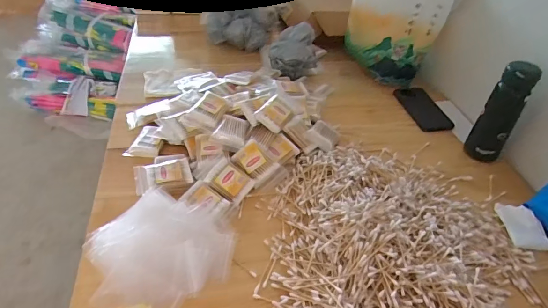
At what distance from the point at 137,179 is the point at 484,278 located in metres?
0.539

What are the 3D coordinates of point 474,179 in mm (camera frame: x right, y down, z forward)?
(352, 45, 652)

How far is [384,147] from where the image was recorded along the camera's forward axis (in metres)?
0.706

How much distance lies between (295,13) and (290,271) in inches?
32.90

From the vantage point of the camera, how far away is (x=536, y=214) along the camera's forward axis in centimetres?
56.2

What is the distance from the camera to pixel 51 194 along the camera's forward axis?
1.278 m

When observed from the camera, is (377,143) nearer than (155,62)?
Yes

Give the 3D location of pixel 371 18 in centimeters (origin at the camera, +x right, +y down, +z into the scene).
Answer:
(23.3, -32.3, 88.4)

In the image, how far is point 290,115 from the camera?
684 mm

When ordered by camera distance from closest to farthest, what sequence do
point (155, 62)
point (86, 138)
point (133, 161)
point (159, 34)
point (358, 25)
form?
point (133, 161), point (358, 25), point (155, 62), point (159, 34), point (86, 138)

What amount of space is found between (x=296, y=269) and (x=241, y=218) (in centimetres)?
12.3

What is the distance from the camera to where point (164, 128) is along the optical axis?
2.215 feet

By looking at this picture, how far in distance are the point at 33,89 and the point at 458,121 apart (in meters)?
1.616

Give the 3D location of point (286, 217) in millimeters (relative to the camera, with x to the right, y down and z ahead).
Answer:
(19, 100, 576)

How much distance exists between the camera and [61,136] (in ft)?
5.020

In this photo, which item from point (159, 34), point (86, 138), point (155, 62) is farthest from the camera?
point (86, 138)

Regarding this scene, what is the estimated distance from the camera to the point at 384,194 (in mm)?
572

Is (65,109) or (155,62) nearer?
(155,62)

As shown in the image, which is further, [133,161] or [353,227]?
[133,161]

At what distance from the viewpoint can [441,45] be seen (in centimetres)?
84.6

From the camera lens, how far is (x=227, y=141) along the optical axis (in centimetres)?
63.4

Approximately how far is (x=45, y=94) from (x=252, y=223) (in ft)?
4.506

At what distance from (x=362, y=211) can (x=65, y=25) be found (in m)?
1.573
